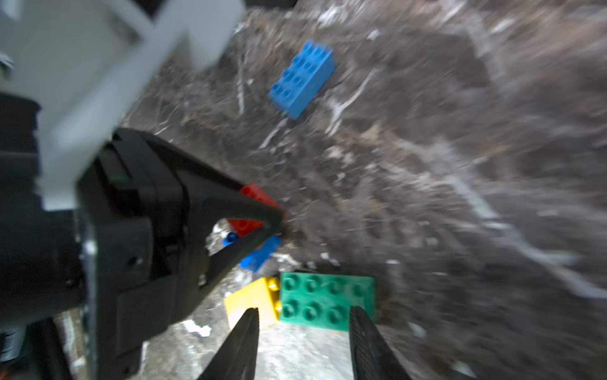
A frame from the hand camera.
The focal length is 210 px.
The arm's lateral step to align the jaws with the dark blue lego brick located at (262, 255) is 3.0 cm to the left.
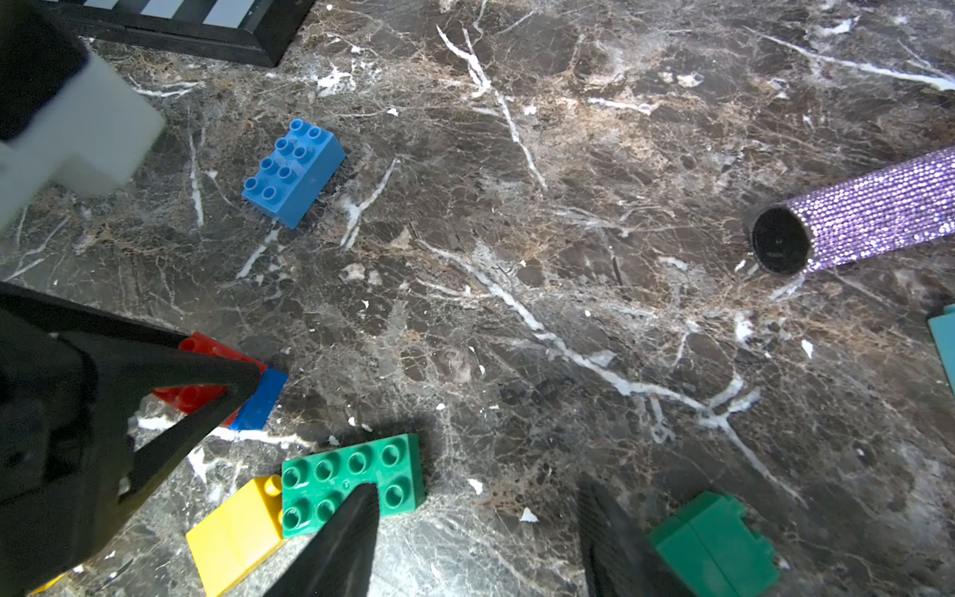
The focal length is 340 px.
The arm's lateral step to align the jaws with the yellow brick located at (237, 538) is 11.5 cm to the left.
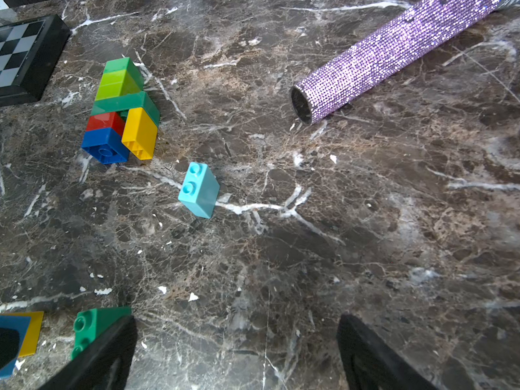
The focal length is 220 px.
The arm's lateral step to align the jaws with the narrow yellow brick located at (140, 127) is 9.6 cm to the left.
